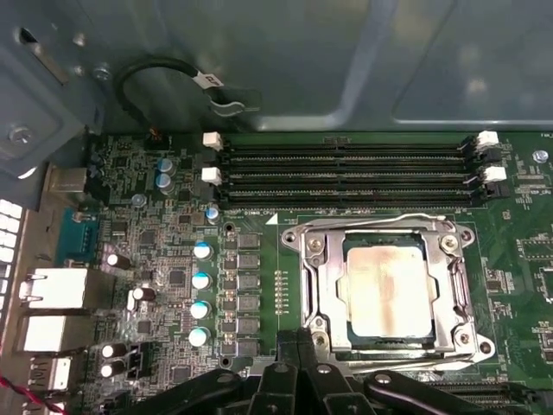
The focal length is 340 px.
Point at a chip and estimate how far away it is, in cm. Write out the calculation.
Location: (248, 241)
Edges: (238, 241), (259, 241)
Span in pixels = 259 - 238 = 21 px
Actual span ~ 1.1 cm
Depth = focal length * actual span / span in pixels = 340 * 1.1 / 21 = 17.8 cm
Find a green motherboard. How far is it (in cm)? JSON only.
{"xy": [510, 257], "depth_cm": 17.9}
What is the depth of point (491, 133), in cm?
17.9
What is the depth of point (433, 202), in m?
0.185
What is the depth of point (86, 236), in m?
0.175
